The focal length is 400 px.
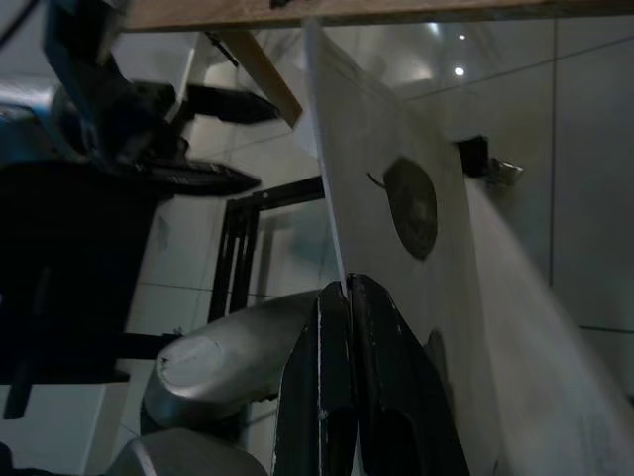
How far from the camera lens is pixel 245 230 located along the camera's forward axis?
117.7 centimetres

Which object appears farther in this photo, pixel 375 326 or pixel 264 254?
pixel 264 254

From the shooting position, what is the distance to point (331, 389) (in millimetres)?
69

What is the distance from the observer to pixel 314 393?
7.0 centimetres

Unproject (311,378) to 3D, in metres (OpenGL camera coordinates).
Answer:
(-0.001, -0.025, -0.072)

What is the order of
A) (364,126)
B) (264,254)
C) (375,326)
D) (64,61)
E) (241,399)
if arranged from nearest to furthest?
1. (375,326)
2. (364,126)
3. (64,61)
4. (241,399)
5. (264,254)

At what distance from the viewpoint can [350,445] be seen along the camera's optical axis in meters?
0.069

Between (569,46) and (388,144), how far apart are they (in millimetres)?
922

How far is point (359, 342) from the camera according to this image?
8.0 cm

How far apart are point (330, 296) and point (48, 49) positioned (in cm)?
22.8

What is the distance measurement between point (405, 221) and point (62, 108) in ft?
0.860

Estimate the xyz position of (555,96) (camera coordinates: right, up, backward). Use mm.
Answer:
(498, 296, -831)

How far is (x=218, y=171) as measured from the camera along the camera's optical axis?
0.311m

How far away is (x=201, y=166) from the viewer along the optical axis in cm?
30.7

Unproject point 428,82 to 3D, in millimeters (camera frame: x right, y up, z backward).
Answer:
(282, 392, -1008)

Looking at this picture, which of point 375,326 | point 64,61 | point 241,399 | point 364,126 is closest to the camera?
point 375,326

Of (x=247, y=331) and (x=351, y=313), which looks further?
(x=247, y=331)

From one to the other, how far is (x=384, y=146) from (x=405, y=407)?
11.3 cm

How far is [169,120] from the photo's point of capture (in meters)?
0.296

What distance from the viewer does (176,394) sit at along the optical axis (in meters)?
0.330

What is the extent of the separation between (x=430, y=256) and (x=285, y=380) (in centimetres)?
11.5

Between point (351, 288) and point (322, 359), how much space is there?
28mm

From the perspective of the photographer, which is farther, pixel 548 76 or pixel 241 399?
pixel 548 76
